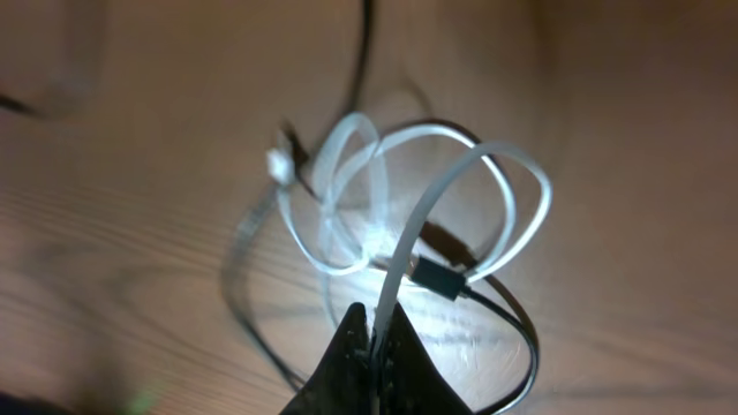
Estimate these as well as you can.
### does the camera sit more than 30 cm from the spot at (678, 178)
no

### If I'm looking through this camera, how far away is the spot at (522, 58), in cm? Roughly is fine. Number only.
17

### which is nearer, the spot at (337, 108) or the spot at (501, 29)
spot at (501, 29)

